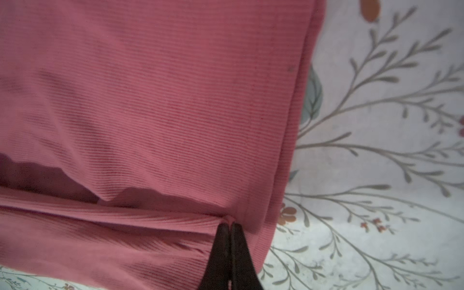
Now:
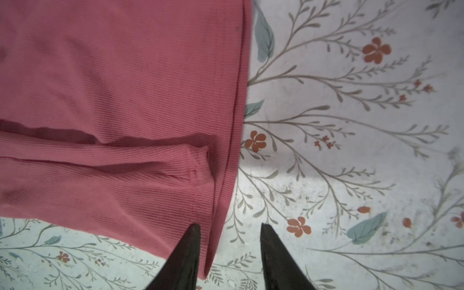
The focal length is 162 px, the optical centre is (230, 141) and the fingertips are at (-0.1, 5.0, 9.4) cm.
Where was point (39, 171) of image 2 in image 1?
[23, 224]
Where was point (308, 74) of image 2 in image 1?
[367, 145]
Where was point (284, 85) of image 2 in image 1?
[330, 156]
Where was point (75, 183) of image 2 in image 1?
[71, 242]
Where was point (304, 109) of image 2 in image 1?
[353, 186]
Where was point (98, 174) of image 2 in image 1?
[102, 233]
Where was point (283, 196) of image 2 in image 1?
[311, 270]
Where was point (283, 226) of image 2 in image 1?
out of view
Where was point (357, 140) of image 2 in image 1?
[421, 227]
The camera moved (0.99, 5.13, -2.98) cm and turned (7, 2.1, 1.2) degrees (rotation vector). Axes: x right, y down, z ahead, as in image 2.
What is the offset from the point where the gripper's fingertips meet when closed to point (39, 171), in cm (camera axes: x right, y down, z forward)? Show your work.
In image 1: (23, 224)
Lens distortion: small
With the camera's turn undone = (23, 224) rotated by (-7, -2.1, -1.2) degrees = (-9, 261)
Parallax in y = 261 - 171 = 90 px
Pixels from centre = 261 - 141 = 120 px
Depth = (focal length × move down - pixels from centre × move ahead) / parallax = (162 × 5.13 - 120 × (-2.98)) / 90 = (831.06 - (-357.6)) / 90 = 1188.66 / 90 = 13.2 cm
Right of the camera = (x - centre x) × depth / focal length = (39 - 230) × 13.2 / 162 = -15.6 cm
Down from the camera = (y - centre y) × depth / focal length = (171 - 141) × 13.2 / 162 = 2.4 cm
Offset = (right, down, depth) - fingertips = (-15.6, 2.4, 13.2) - (-0.1, 5.0, 9.4) = (-15.5, -2.6, 3.8) cm
Between the fingers? no
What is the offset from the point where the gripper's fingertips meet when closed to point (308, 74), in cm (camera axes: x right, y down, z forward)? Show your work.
In image 1: (367, 145)
Lens distortion: small
With the camera's turn undone = (367, 145) rotated by (-7, -2.1, -1.2) degrees = (359, 162)
Parallax in y = 162 - 74 = 88 px
Pixels from centre = 162 - 141 = 21 px
Depth = (focal length × move down - pixels from centre × move ahead) / parallax = (162 × 5.13 - 21 × (-2.98)) / 88 = (831.06 - (-62.58)) / 88 = 893.64 / 88 = 10.2 cm
Right of the camera ≈ 4.9 cm
Down from the camera ≈ -3.9 cm
Offset = (right, down, depth) - fingertips = (4.9, -3.9, 10.2) - (-0.1, 5.0, 9.4) = (5.0, -8.9, 0.8) cm
Between the fingers? no
